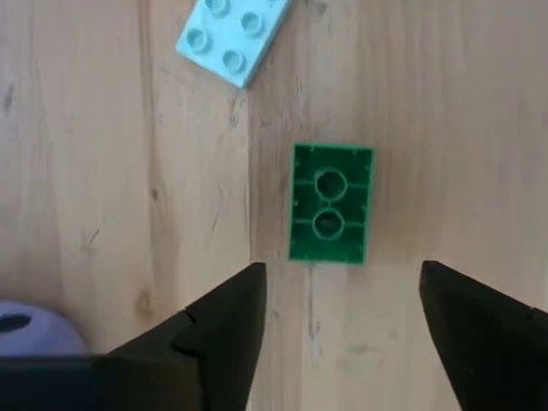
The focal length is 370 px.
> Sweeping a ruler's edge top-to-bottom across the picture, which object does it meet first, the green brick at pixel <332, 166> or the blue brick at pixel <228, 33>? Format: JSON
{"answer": "the blue brick"}
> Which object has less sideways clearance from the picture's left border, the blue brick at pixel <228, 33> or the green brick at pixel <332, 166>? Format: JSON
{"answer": "the blue brick"}
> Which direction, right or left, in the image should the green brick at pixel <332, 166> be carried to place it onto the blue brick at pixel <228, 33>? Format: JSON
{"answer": "left"}
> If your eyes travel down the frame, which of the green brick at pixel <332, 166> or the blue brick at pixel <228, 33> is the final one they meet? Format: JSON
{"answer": "the green brick"}
